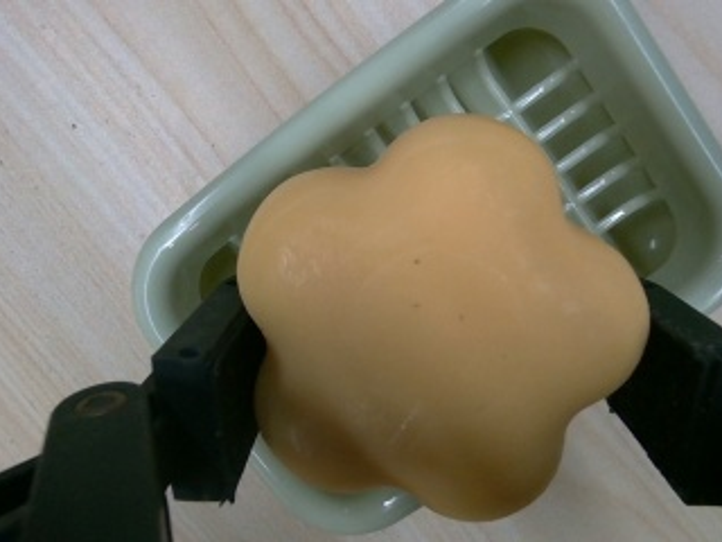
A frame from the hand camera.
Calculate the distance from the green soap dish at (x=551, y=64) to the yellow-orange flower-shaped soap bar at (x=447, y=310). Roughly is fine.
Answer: 8 centimeters
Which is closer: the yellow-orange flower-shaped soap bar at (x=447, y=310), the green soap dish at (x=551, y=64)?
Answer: the yellow-orange flower-shaped soap bar
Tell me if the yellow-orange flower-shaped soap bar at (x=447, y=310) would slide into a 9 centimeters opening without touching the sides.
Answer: yes
